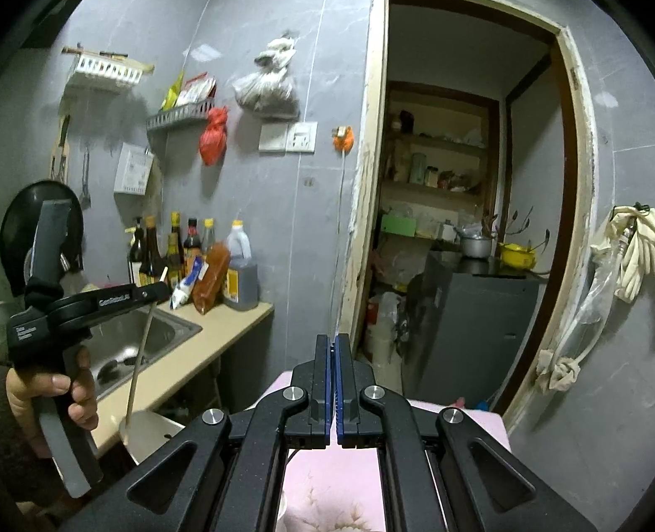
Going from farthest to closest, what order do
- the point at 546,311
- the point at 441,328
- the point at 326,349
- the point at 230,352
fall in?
the point at 441,328, the point at 230,352, the point at 546,311, the point at 326,349

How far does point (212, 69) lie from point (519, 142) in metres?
1.744

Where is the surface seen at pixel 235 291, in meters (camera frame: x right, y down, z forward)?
(-0.262, 0.072, 0.698)

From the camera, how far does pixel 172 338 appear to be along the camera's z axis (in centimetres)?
56.7

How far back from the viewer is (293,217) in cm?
71.4

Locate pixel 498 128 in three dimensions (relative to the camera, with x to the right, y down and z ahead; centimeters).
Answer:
(127.4, -104.5, 140.5)

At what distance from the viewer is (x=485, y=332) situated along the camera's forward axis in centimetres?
98.5

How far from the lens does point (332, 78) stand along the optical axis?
59.0 centimetres

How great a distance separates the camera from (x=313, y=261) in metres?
0.729

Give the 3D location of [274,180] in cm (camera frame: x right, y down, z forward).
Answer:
(-15.1, -24.6, 70.2)

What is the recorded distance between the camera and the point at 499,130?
140.4cm

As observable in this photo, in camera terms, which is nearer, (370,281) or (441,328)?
(441,328)

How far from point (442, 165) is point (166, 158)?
1823mm

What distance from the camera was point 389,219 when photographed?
1760 millimetres

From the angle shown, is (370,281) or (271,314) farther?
(370,281)

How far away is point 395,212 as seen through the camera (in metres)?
1.869

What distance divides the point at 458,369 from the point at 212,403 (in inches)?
43.04

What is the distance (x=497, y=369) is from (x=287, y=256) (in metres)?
1.146

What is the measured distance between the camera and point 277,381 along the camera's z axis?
464 millimetres

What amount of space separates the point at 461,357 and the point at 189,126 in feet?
4.871

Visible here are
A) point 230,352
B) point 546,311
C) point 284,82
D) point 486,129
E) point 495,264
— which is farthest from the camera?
point 486,129

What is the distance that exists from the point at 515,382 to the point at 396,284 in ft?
3.754

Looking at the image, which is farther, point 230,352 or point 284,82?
point 230,352
